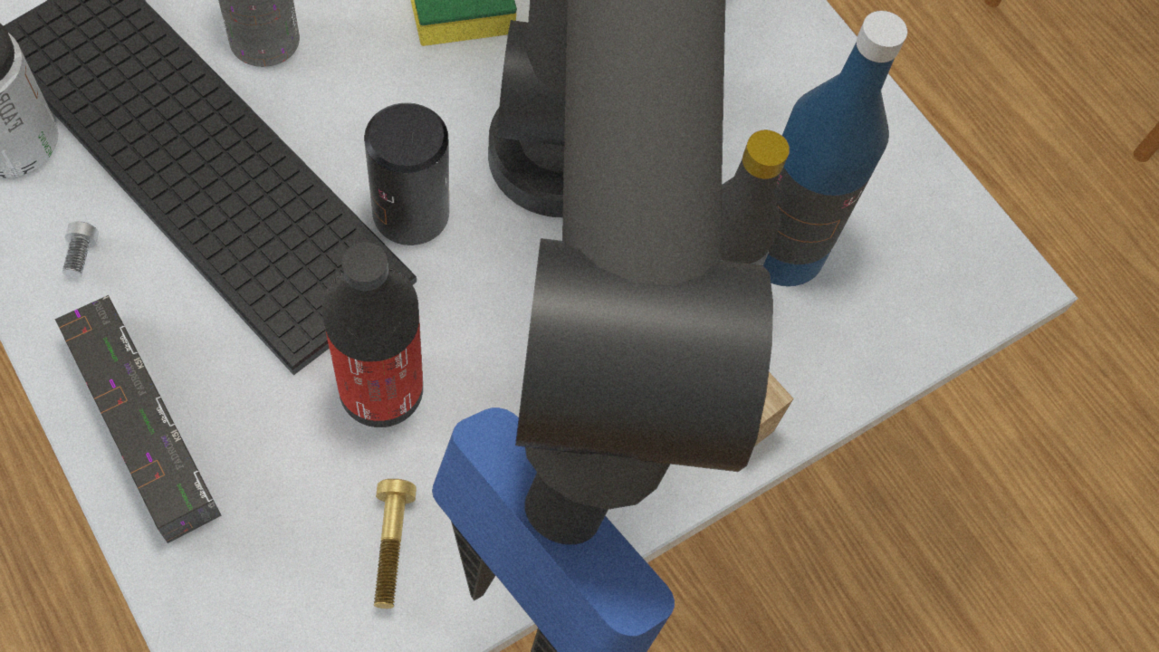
Tell me the distance from the camera to the bolt located at (391, 536). Use inches. Digits only.
38.2
Tell me if the point at (376, 437) is beyond 20in from the camera. Write 1 for yes and 0 for no.
1
Compare the depth of the bottle located at (832, 153) and the keyboard located at (197, 164). Which is farther?
keyboard
20in — is the point at (124, 271) closer than that to the camera? Write 1 for yes and 0 for no.
0
At what distance from the camera does the point at (732, 575) appear? Use inches. Digits only.
70.7
